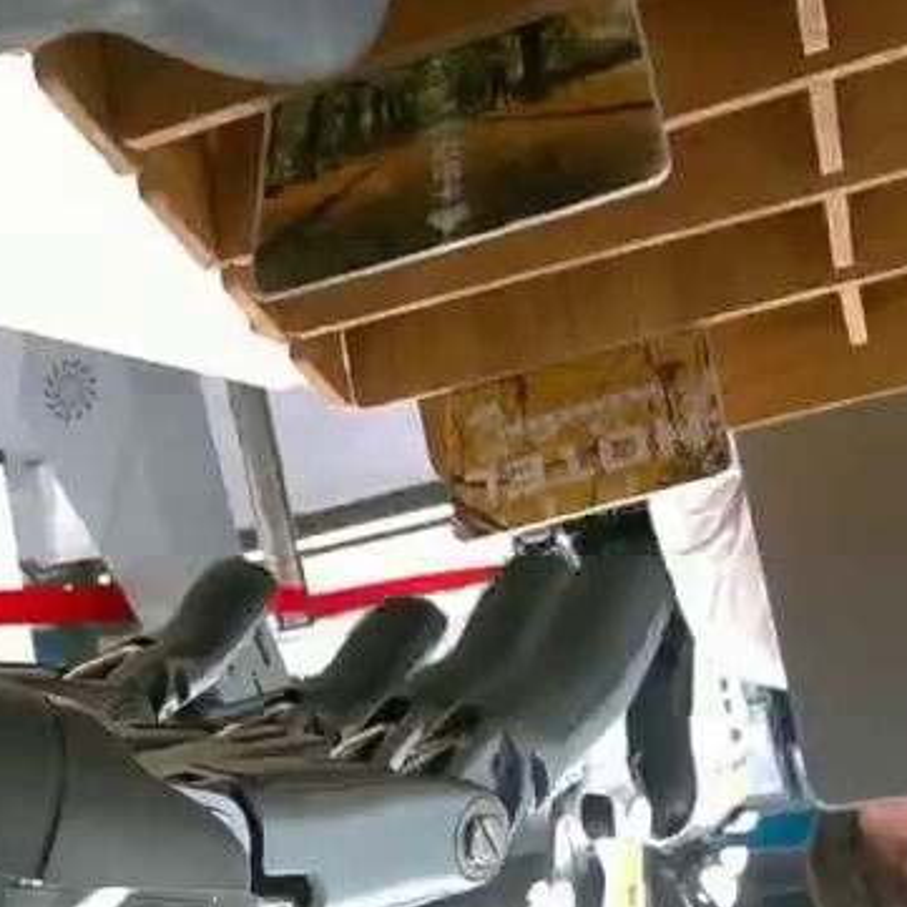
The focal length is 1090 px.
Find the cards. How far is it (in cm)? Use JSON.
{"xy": [458, 136], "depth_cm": 13.8}
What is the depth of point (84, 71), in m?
0.157
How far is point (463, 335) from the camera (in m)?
0.217
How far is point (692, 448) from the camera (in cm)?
19.1
